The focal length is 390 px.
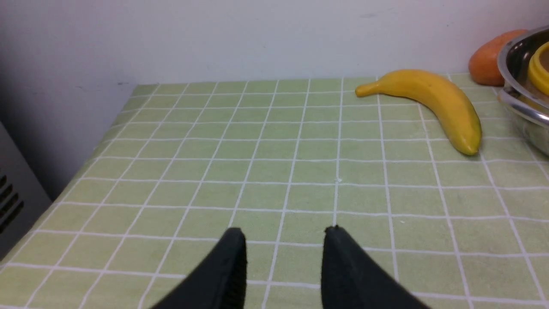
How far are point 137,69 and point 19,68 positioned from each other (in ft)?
0.665

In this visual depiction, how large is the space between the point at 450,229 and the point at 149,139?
1.149 ft

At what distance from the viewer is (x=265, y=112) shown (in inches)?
19.96

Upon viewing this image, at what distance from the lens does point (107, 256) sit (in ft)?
1.076

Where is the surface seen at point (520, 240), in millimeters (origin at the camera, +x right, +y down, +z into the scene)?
(188, 63, 300)

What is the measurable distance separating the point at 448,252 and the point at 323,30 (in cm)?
35.0

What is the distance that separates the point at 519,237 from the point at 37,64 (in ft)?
2.264

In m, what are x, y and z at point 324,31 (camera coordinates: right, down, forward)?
(0.066, -0.176, 0.535)

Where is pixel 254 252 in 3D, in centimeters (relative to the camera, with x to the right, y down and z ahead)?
(-1.8, 7.6, 31.6)

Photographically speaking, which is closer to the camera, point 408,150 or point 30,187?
point 408,150

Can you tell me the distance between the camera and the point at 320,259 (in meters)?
0.303

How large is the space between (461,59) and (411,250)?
0.347 m

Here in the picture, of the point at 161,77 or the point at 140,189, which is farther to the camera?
the point at 161,77

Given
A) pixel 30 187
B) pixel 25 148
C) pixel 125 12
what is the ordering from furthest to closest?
pixel 25 148 → pixel 30 187 → pixel 125 12

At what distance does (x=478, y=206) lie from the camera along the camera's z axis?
0.333 m

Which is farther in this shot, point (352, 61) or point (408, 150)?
point (352, 61)

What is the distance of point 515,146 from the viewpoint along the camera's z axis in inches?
15.45

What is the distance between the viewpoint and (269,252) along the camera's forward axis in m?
0.314

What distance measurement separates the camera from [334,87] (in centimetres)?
54.3

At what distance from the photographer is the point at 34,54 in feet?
2.008

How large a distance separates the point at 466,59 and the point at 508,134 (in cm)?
16.9

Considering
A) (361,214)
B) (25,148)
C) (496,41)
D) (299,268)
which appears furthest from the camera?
(25,148)

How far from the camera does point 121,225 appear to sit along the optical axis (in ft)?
1.177
